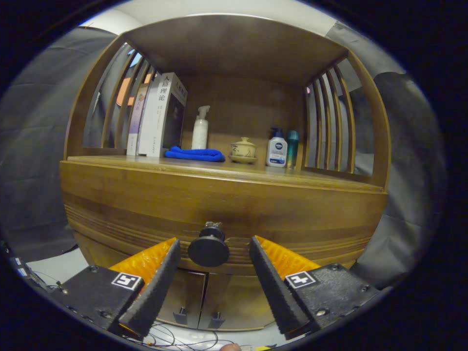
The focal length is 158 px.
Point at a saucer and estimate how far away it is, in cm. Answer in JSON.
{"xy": [243, 160], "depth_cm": 42.2}
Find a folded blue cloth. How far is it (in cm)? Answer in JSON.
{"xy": [195, 154], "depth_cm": 36.3}
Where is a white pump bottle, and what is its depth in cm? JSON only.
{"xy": [200, 128], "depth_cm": 44.5}
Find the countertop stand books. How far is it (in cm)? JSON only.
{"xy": [158, 115], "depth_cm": 33.4}
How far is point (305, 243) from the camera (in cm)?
15.5
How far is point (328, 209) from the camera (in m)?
0.148
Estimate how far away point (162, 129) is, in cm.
34.2
